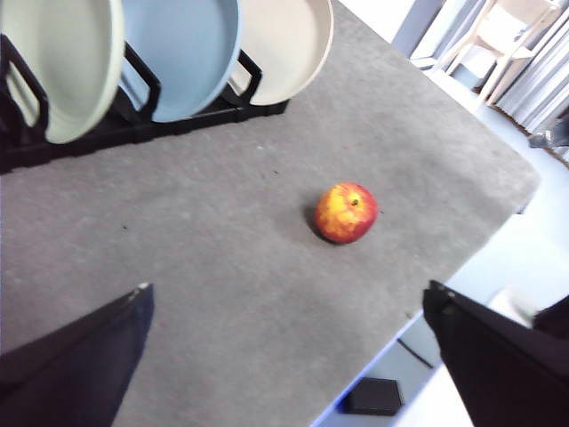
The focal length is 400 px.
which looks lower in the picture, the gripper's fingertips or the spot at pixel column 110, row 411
The spot at pixel column 110, row 411
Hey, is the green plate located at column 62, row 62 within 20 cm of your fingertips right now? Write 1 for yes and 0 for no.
0
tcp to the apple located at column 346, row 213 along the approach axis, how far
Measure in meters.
0.320 m
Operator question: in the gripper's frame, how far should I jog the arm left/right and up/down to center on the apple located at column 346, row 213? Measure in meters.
Right by 0.064 m, down by 0.090 m
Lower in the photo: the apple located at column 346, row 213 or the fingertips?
The fingertips
